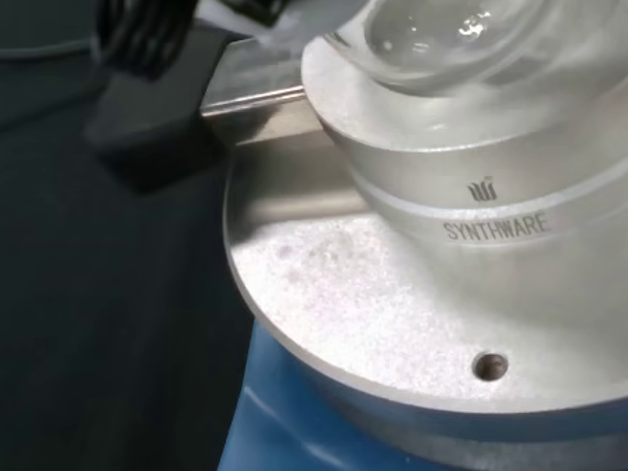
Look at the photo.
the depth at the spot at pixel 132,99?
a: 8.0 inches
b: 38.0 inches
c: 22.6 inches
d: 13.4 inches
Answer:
a
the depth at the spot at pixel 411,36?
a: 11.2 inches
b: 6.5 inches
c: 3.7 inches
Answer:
b
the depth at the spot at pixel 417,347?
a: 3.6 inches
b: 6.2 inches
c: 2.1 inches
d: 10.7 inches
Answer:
b
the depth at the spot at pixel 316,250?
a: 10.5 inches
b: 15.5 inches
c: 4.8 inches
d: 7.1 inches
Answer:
d
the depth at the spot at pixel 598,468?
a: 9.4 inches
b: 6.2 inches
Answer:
b
